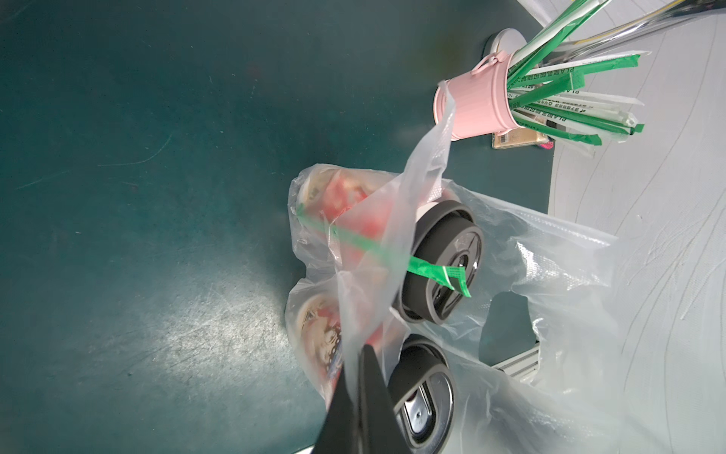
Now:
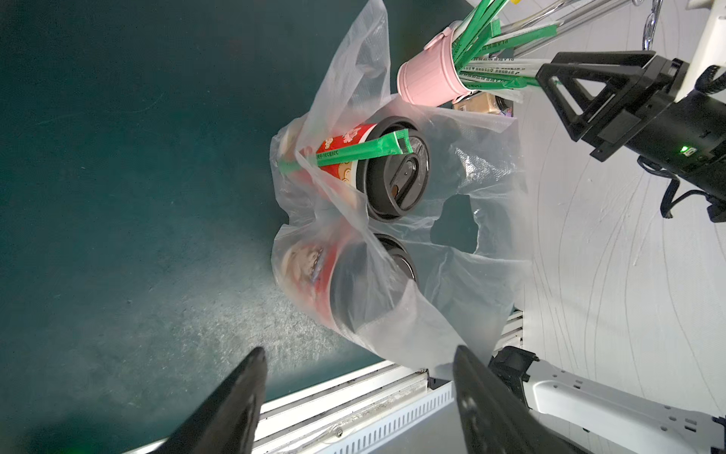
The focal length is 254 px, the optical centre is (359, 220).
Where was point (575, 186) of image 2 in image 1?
[620, 220]
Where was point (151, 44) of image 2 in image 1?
[156, 79]
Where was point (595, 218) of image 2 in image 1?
[640, 260]
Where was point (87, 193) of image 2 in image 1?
[82, 260]
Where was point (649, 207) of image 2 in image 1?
[710, 257]
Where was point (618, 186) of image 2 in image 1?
[673, 229]
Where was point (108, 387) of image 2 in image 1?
out of view
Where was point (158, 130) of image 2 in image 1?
[164, 181]
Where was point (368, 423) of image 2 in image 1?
out of view
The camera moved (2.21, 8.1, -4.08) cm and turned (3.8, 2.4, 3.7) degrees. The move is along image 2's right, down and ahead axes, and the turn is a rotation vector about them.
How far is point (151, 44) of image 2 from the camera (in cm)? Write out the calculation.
In image 1: (156, 79)
Lens distortion: small, but non-square pixels can throw off triangulation
Depth by eye ~ 25.8 cm
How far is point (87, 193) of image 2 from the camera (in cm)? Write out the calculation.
In image 1: (82, 260)
Lens distortion: small
Without the rotation = (82, 260) rotated by (-3.8, -2.4, -3.7) degrees = (57, 299)
Shift in y = 299 - 193 = 106 px
Pixels from centre = 299 - 220 = 79 px
Depth = (focal length * move down - pixels from centre * move ahead) / shift = (254 * 8.1 - 79 * (-4.08)) / 106 = (2057.4 - (-322.32)) / 106 = 2379.72 / 106 = 22.5 cm
